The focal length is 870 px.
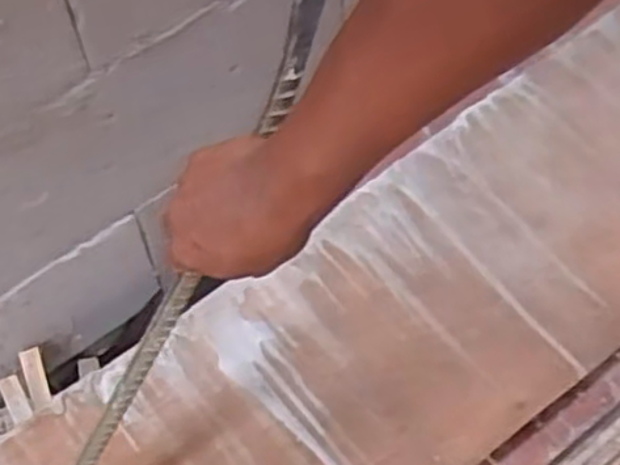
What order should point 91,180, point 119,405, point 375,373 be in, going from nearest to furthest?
1. point 119,405
2. point 91,180
3. point 375,373

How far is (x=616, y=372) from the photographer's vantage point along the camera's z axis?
106.5cm

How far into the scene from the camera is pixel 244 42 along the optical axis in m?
0.83

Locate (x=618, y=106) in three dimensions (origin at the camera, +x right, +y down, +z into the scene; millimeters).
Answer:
(381, -155, 1153)

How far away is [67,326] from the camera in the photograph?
989 mm

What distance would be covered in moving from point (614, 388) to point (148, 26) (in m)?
0.70

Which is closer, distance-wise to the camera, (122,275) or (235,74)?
(235,74)

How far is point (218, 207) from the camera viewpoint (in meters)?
0.51

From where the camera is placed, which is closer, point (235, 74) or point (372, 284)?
point (235, 74)

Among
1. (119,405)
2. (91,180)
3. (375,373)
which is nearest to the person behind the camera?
(119,405)

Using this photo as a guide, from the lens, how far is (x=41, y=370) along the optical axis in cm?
96.8

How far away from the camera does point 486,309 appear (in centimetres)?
103.9

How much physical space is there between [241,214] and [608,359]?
27.15 inches

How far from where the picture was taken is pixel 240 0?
0.78 metres

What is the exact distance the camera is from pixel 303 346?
0.97m

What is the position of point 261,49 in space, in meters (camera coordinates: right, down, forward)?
(-0.048, -0.175, 0.851)

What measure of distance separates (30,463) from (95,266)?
0.719 ft

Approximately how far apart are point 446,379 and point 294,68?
1.825ft

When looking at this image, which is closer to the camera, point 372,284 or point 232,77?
point 232,77

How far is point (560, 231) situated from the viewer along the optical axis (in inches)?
43.64

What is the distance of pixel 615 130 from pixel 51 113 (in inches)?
28.76

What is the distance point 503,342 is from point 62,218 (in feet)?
1.70

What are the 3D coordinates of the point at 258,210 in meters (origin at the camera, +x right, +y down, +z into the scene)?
(-0.030, -0.012, 0.492)
